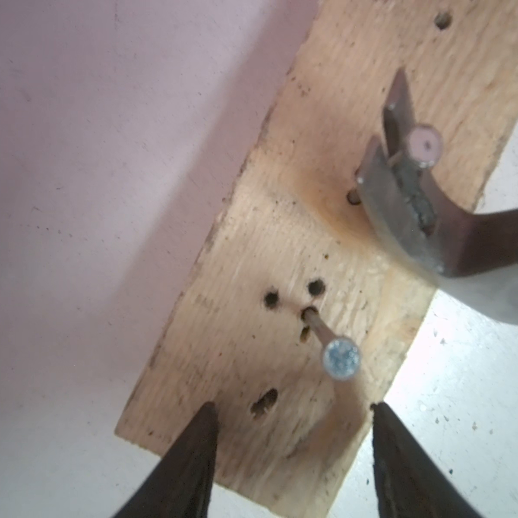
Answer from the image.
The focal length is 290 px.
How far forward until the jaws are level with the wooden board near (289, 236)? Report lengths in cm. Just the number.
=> 2.7
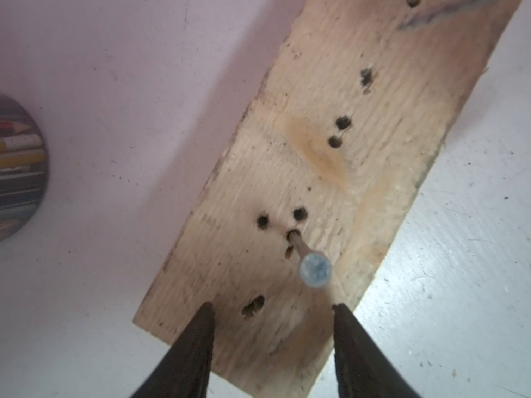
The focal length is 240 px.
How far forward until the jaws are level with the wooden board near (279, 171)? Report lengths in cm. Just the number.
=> 2.8
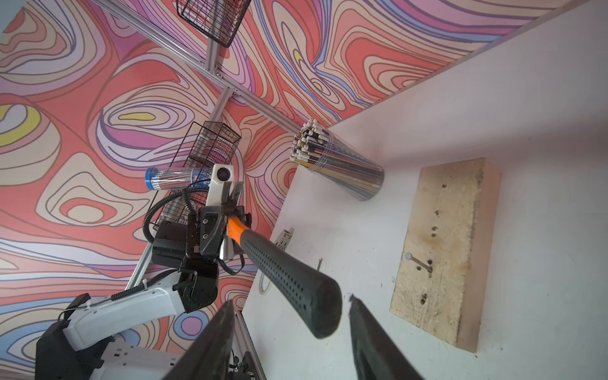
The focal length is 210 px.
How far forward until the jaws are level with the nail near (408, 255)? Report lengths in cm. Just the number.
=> 15.7
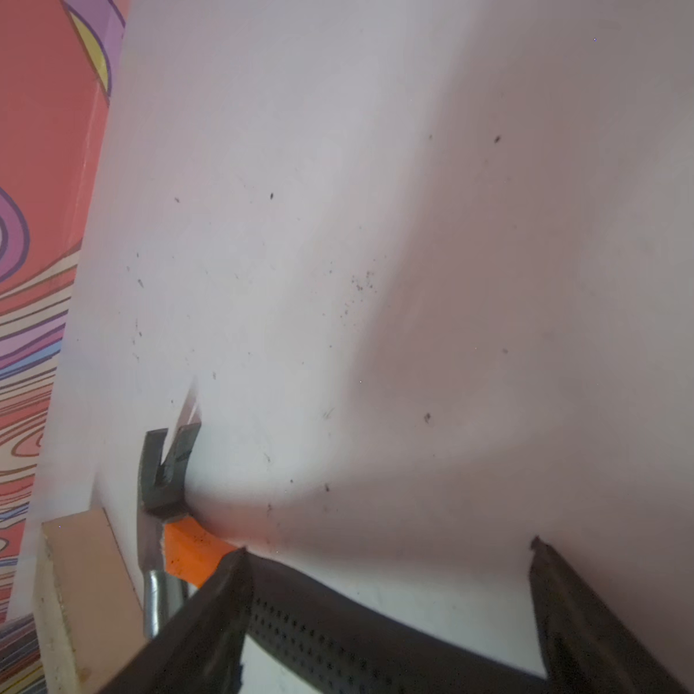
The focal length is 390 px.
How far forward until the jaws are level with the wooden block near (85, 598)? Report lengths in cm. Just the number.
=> 10.0
